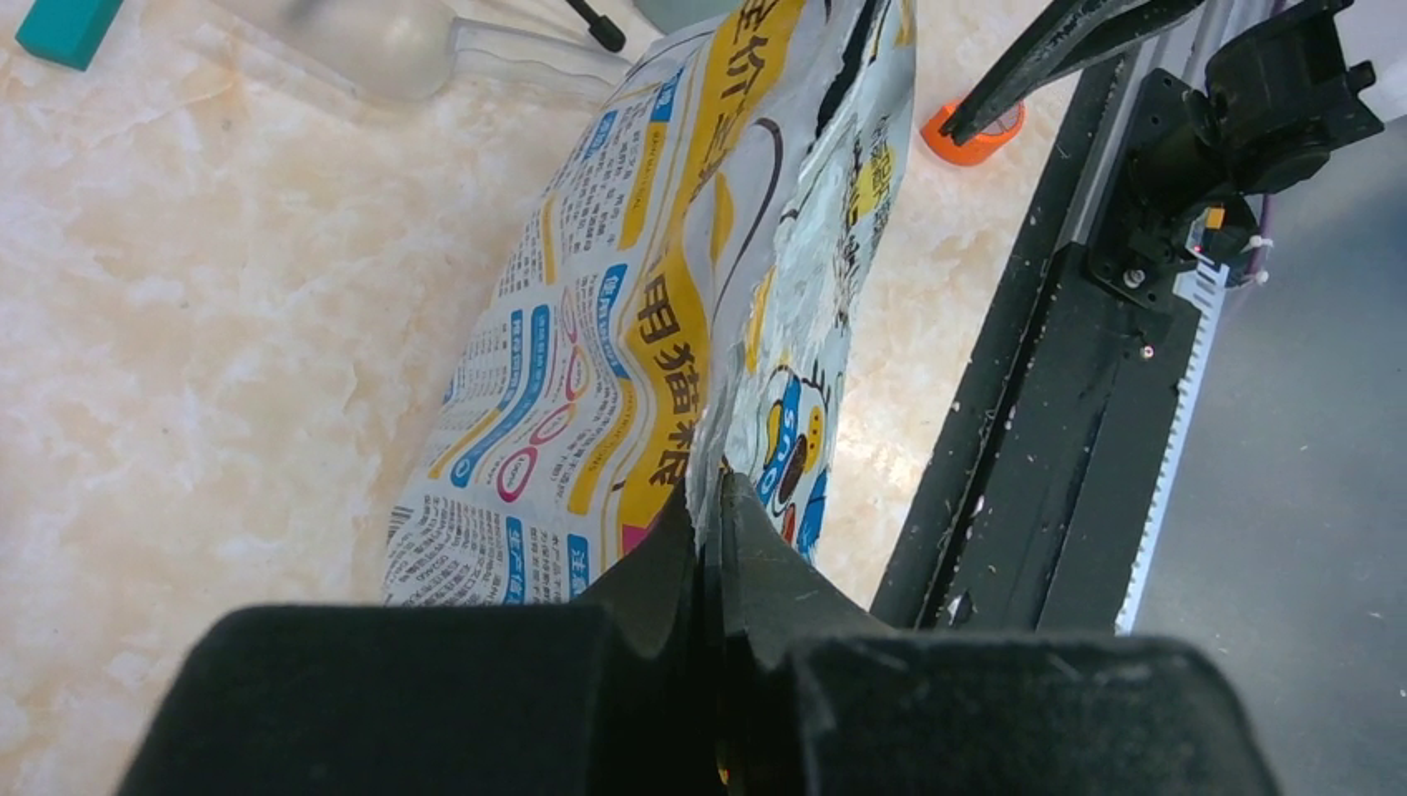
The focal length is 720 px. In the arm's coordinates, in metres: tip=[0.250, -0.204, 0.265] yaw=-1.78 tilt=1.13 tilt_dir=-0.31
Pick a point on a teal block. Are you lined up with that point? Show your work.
Teal block: pixel (60, 33)
Spot straight below the gripper: (617, 546)
Offset right in the image ≈ -0.287 m
Offset up in the image ≈ 0.246 m
Image right, in the arm's axes = (cos(yaw), sin(yaw)) = (cos(-1.78), sin(-1.78)) = (-0.208, -0.978)
Image up, in the arm's axes = (-sin(yaw), cos(yaw)) = (0.978, -0.208)
Move = offset right × image right + offset up × image up = -0.287 × (-0.208, -0.978) + 0.246 × (0.978, -0.208) = (0.300, 0.230) m
Target = tip + move = (0.250, -0.204) + (0.300, 0.230) = (0.550, 0.026) m
Distance to move = √(0.300² + 0.230²) = 0.378 m
Lined up (within 0.02 m)? 0.378 ≥ 0.02, so no
